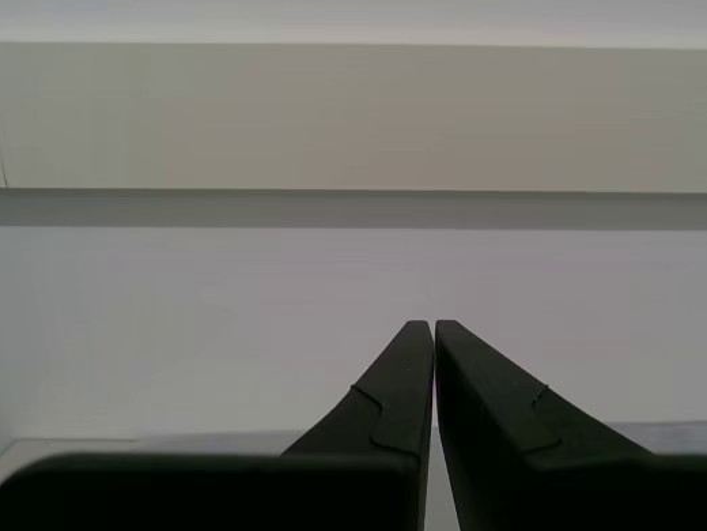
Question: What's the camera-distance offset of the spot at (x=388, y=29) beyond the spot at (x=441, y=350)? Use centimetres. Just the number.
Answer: 35.2

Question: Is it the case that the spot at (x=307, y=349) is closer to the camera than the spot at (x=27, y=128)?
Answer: no

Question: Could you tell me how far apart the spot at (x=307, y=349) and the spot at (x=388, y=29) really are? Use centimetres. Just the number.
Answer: 32.3

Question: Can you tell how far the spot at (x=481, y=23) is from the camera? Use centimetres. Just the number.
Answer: 43.8

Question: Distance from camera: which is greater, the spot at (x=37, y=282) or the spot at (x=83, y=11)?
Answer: spot at (x=37, y=282)

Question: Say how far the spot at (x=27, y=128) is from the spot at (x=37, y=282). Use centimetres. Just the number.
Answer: 17.5

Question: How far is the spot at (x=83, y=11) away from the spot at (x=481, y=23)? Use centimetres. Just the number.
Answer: 32.7

